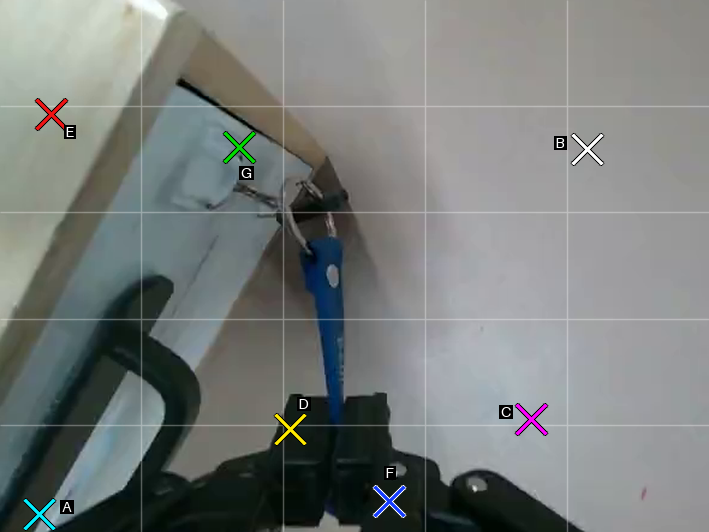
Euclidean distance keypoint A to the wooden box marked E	14.0 cm
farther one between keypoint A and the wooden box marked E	keypoint A
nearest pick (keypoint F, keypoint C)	keypoint F
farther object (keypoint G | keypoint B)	keypoint B
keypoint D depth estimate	12.0 cm
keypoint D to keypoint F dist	4.0 cm
